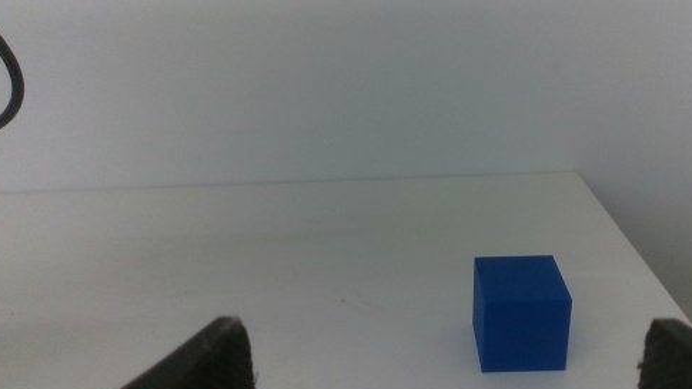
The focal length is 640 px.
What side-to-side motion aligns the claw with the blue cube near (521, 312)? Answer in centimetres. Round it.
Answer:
Right: 5 cm
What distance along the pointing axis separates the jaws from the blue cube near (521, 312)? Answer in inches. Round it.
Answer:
9 in
